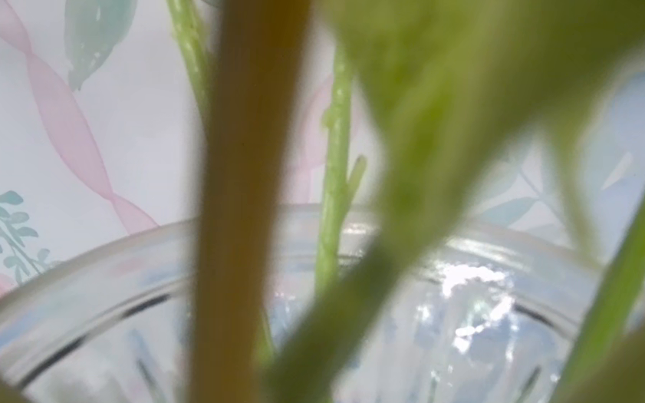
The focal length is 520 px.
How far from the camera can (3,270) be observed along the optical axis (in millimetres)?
403

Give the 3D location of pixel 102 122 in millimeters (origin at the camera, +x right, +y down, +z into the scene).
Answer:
(-137, -45, 329)

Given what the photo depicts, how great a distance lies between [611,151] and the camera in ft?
0.776

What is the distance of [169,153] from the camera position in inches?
12.59

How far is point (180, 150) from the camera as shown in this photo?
317mm

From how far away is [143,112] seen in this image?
0.317 meters

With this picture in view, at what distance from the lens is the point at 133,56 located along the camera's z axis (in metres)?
0.307

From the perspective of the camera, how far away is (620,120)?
23.2cm

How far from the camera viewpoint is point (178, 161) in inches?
12.58

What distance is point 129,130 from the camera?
0.324 metres
